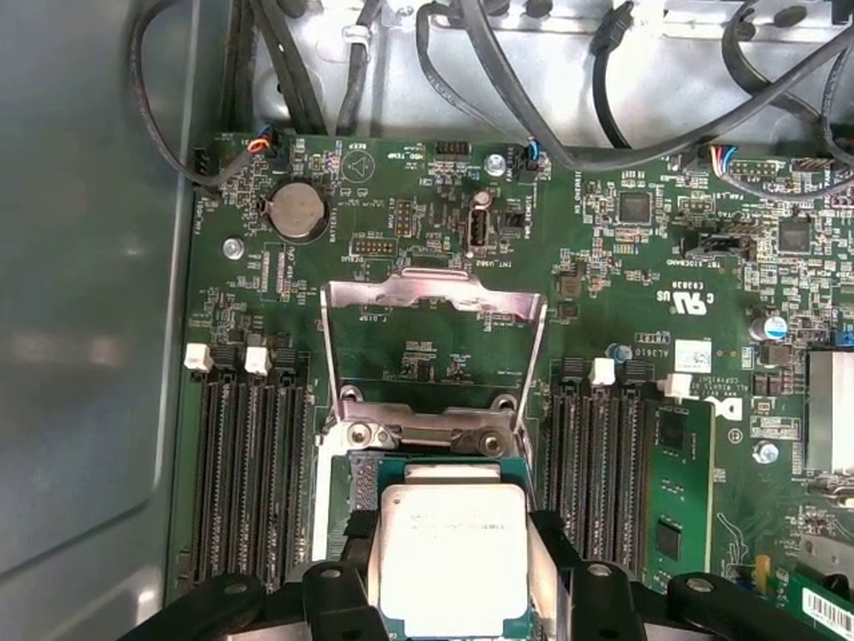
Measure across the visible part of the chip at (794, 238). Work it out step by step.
Physical size ≈ 1.2 cm
Opposite edges: (794, 219), (794, 253)
Apparent size = 253 − 219 = 34 px
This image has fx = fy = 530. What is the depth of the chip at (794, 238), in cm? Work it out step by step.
Distance = focal length × physical size / apparent size = 530 × 1.2 / 34 = 18.7 cm
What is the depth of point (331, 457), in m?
0.188
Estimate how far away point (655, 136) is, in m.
0.207
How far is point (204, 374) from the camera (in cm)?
18.0
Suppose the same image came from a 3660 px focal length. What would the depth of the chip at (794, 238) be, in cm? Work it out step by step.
Distance = focal length × physical size / apparent size = 3660 × 1.2 / 34 = 129.2 cm
